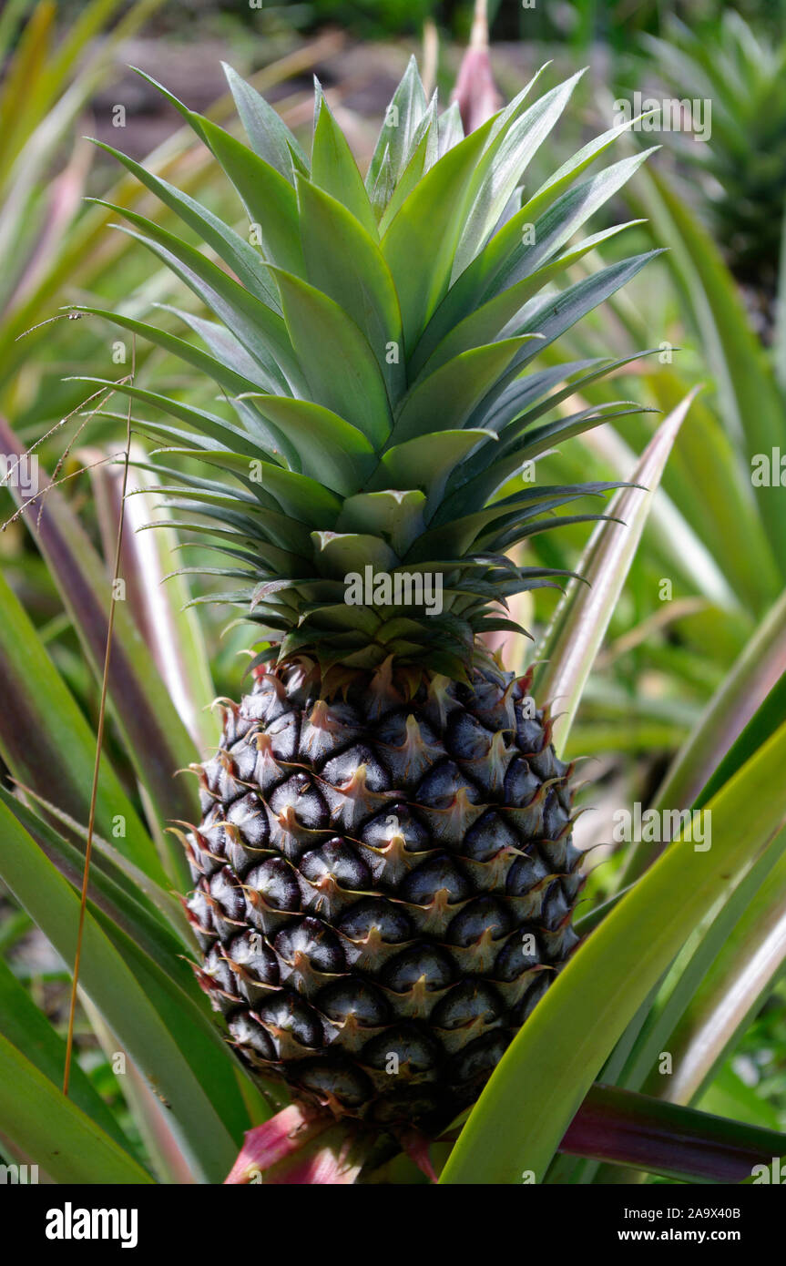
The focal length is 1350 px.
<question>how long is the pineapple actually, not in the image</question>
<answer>349 mm</answer>
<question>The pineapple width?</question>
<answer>110 mm</answer>
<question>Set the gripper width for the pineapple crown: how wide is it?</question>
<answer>185 mm</answer>
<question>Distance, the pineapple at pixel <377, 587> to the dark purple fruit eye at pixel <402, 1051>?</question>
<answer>153 mm</answer>
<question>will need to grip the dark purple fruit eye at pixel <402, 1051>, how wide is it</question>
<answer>24 mm</answer>
